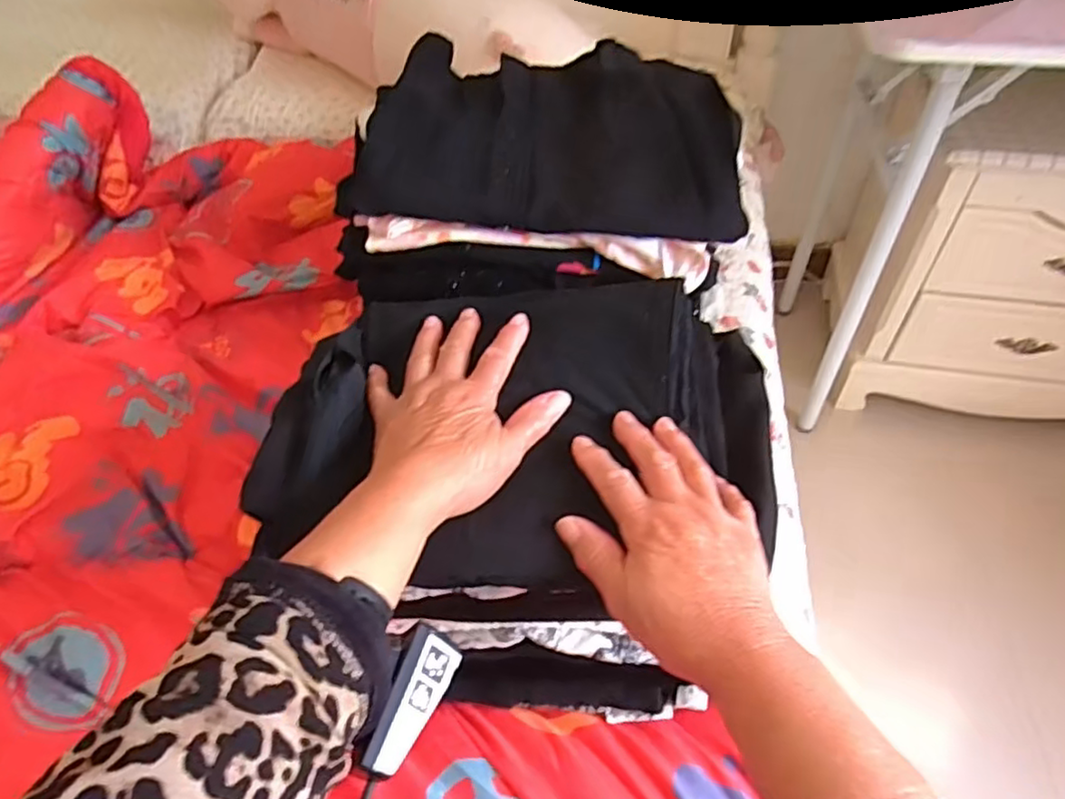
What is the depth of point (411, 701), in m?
0.306
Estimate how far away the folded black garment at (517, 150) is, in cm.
58.7
